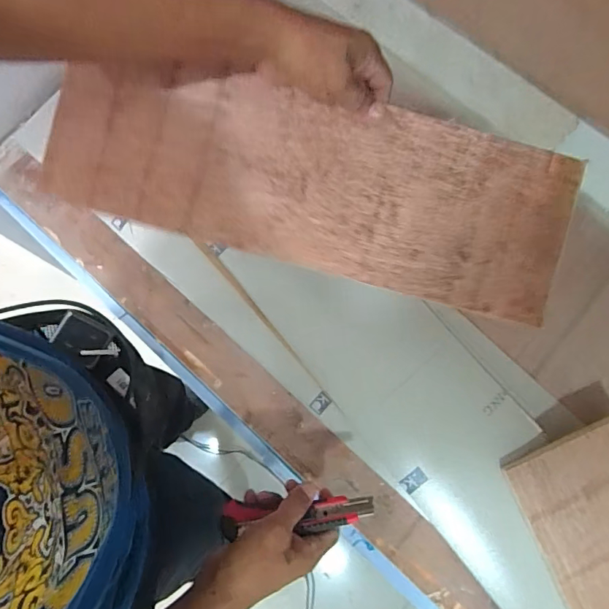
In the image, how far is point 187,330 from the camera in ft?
2.02

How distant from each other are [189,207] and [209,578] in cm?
33.5

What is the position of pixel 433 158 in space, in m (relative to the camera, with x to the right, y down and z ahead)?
(0.123, -0.140, 0.428)

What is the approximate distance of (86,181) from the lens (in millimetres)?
420

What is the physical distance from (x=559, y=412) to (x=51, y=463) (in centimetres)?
57.1

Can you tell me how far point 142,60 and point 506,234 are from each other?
1.241 feet

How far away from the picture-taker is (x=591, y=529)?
1.640 feet

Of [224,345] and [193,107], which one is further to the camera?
[224,345]

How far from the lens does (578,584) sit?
48.9 cm

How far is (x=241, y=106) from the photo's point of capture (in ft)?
1.39

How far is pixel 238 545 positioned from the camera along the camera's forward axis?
40.9 centimetres

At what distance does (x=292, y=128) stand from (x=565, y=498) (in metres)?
0.50

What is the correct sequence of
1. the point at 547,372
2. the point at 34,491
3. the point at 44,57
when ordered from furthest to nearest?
the point at 547,372
the point at 44,57
the point at 34,491

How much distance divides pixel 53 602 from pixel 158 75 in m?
0.43

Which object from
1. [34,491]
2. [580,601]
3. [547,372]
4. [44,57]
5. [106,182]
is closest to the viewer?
[34,491]

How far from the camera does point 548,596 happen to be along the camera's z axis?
0.50 meters

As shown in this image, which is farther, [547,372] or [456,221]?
[547,372]

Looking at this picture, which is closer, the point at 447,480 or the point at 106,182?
the point at 106,182

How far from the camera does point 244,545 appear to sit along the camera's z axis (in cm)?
40.7

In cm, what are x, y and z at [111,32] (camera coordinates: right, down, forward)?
(-14.3, -20.2, 33.1)

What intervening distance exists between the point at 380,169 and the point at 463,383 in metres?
0.29

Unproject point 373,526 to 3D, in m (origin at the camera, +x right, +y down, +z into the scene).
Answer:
(0.086, 0.279, 0.560)

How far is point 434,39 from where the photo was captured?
657 mm
